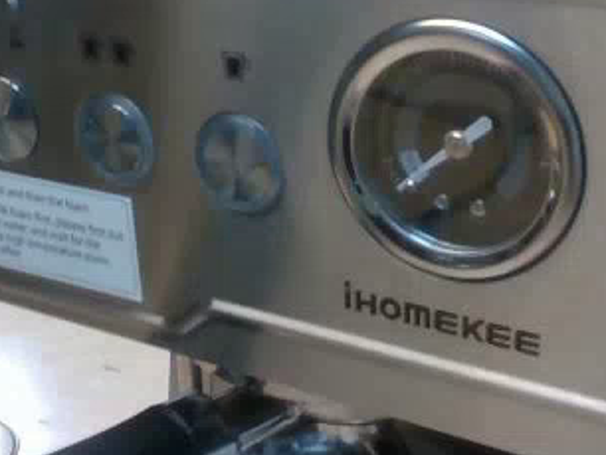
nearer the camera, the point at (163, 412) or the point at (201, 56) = the point at (201, 56)
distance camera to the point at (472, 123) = 21.2 centimetres
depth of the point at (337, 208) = 22.9 centimetres
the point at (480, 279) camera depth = 21.9 centimetres
